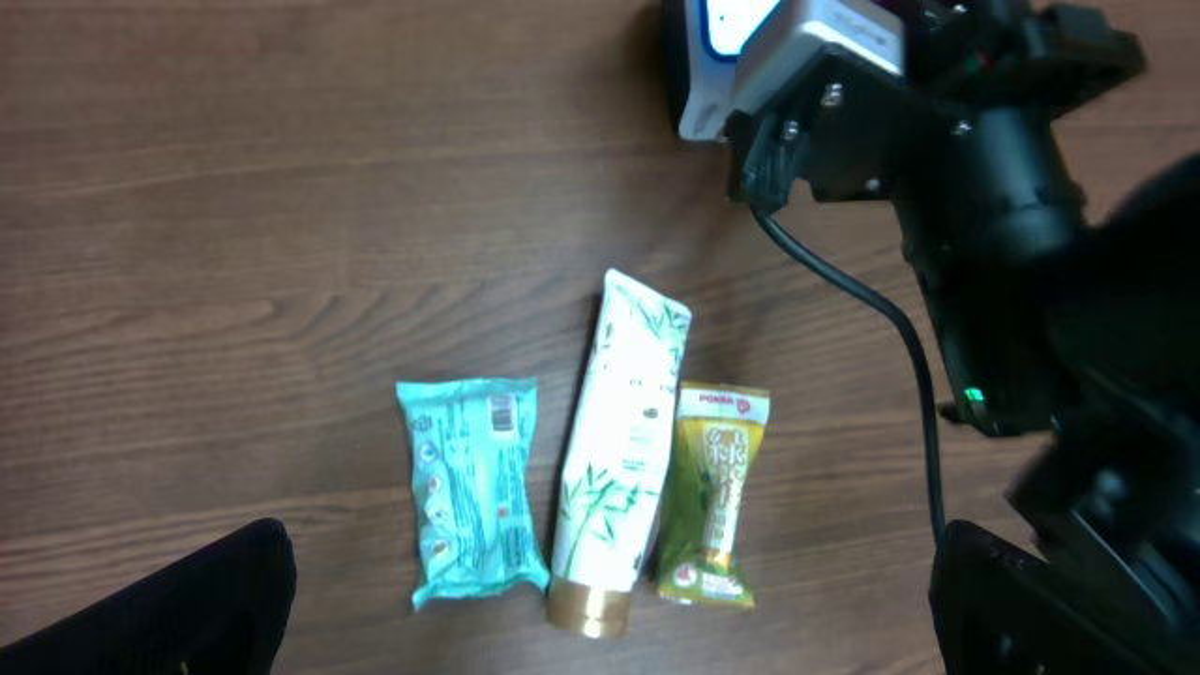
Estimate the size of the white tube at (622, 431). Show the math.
Actual size ~ 20.9 cm
Edge pixels: (578, 631), (654, 291)
Size in pixels = sqrt((654 - 578)**2 + (631 - 291)**2) = 348 px
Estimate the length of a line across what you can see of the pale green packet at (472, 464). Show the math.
Actual size ~ 12.5 cm
Edge pixels: (466, 381), (482, 594)
Size in pixels = sqrt((482 - 466)**2 + (594 - 381)**2) = 214 px
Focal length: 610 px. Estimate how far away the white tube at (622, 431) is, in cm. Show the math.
Depth = focal length * actual size / size in pixels = 610 * 20.9 / 348 = 36.6 cm
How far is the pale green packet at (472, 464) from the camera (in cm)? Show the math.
Depth = focal length * actual size / size in pixels = 610 * 12.5 / 214 = 35.6 cm
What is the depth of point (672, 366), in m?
0.387
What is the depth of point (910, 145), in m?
0.236
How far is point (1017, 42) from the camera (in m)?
0.198
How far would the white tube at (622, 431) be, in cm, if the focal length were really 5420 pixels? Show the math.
Depth = focal length * actual size / size in pixels = 5420 * 20.9 / 348 = 325.5 cm
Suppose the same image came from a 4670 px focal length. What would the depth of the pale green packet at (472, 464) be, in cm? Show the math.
Depth = focal length * actual size / size in pixels = 4670 * 12.5 / 214 = 272.8 cm
